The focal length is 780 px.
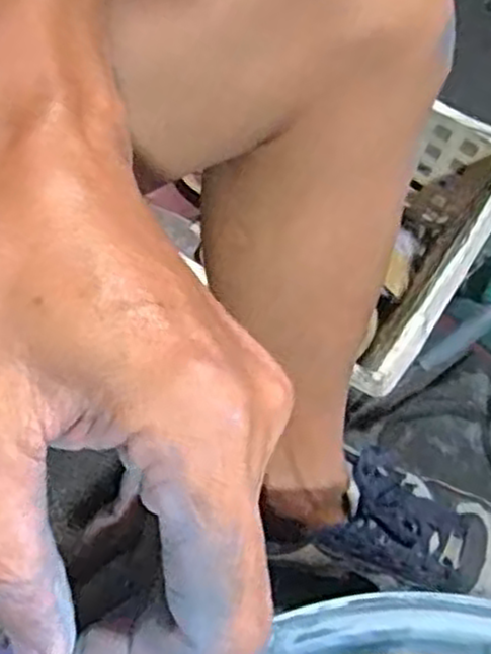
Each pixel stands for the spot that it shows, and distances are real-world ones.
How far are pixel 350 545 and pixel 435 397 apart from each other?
0.612ft

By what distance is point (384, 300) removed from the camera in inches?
26.26

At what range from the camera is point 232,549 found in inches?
6.23

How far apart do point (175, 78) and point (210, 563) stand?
0.595 feet

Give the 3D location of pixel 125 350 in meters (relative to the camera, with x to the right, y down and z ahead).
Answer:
(-0.024, 0.005, 0.157)

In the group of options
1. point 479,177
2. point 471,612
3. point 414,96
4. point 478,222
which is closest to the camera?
point 414,96

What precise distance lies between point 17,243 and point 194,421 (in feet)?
0.17

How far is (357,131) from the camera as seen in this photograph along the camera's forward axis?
31.8cm

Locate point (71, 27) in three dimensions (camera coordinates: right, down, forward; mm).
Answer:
(-46, -80, 201)

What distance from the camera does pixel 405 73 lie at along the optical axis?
299 mm

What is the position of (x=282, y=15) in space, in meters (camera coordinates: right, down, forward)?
(0.013, -0.106, 0.259)

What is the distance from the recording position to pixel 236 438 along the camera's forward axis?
0.16 m

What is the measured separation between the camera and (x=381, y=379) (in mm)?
521

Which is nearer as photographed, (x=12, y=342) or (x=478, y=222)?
(x=12, y=342)

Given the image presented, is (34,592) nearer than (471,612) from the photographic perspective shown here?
Yes

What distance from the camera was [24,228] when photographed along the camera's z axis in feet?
0.54

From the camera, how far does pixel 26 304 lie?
0.16 m

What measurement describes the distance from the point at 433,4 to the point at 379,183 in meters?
0.09

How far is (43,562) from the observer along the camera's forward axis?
17.7cm

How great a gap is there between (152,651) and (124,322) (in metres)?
0.07

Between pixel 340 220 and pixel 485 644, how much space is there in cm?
23.2

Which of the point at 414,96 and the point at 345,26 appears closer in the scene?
the point at 345,26

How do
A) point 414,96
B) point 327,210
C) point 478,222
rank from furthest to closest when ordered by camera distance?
point 478,222 > point 327,210 > point 414,96
